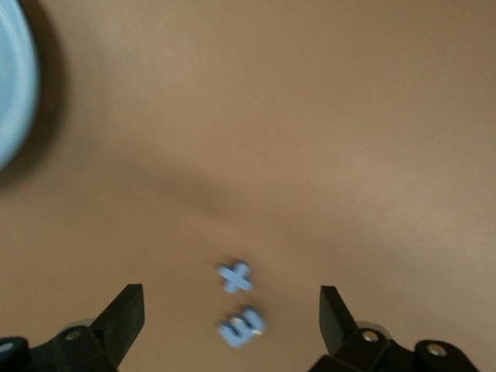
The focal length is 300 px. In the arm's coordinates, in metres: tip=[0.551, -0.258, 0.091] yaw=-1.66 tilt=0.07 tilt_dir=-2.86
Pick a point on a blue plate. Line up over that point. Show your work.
Blue plate: at (19, 79)
Spot straight below the gripper: (235, 243)
Error right in the image ≈ -0.158 m
Error up in the image ≈ 0.137 m
Image right, in the arm's axes = (cos(yaw), sin(yaw)) = (cos(-1.66), sin(-1.66)) = (-0.089, -0.996)
Image up, in the arm's axes = (-sin(yaw), cos(yaw)) = (0.996, -0.089)
Move = error right × image right + error up × image up = -0.158 × (-0.089, -0.996) + 0.137 × (0.996, -0.089) = (0.151, 0.145) m
New position = tip + move = (0.551, -0.258) + (0.151, 0.145) = (0.702, -0.113) m
Distance to move = √(0.151² + 0.145²) = 0.209 m
Lined up before the move (within 0.02 m)? 0.209 ≥ 0.02, so no
